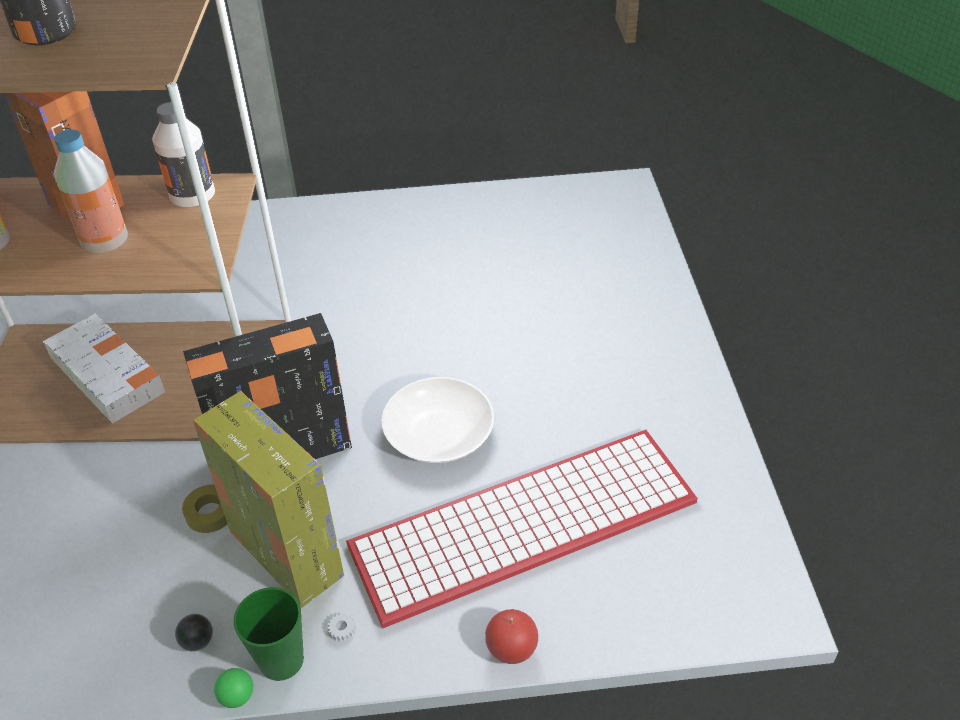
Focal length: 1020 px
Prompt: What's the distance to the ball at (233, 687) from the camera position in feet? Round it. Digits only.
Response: 4

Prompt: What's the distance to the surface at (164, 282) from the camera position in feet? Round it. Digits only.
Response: 4

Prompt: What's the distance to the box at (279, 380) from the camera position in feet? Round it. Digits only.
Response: 4

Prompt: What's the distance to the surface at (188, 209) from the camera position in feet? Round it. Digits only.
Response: 4

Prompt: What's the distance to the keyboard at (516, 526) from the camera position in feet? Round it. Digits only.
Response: 4

